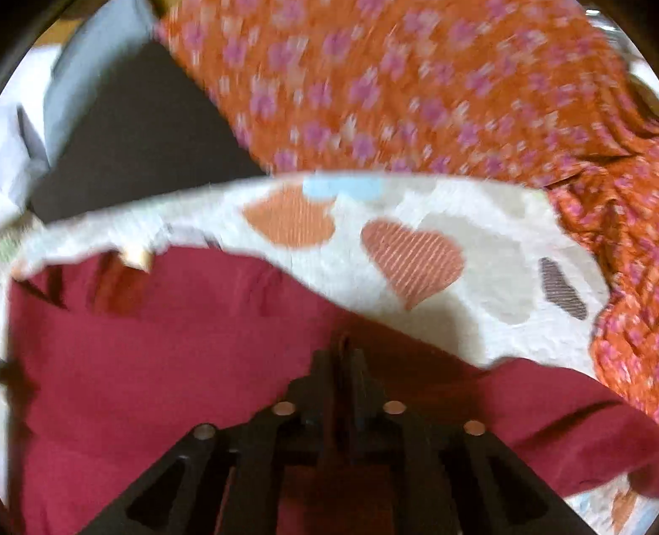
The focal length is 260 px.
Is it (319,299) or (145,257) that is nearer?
(319,299)

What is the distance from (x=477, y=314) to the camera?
0.170 metres

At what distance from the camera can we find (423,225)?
9.22 inches

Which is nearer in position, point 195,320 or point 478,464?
point 478,464

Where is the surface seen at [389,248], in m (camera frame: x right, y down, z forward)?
(0.050, -0.016, 0.213)

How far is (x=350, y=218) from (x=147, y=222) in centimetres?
24.3

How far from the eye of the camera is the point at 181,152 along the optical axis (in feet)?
0.901

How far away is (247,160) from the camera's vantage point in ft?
0.974

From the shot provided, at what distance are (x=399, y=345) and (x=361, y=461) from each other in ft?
0.321

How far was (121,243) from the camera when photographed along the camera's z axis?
0.232 m

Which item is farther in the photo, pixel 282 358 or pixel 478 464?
pixel 282 358

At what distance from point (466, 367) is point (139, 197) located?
0.442m

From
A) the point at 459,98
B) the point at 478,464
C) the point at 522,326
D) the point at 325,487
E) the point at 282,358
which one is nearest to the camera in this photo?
the point at 478,464

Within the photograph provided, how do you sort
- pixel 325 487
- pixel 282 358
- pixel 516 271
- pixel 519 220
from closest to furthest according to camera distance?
pixel 325 487, pixel 282 358, pixel 516 271, pixel 519 220

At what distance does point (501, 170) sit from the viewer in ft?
0.954

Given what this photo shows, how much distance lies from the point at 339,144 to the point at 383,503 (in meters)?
0.332

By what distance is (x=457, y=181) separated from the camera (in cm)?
29.0

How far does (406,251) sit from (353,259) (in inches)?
1.82

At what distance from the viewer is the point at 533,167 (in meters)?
0.273

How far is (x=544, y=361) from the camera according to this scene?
0.143 metres

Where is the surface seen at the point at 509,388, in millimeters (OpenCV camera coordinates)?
(108, 69, 115)

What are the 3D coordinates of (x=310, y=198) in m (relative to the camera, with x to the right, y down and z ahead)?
(-0.020, -0.073, 0.266)

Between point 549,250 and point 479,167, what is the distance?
14.4 cm
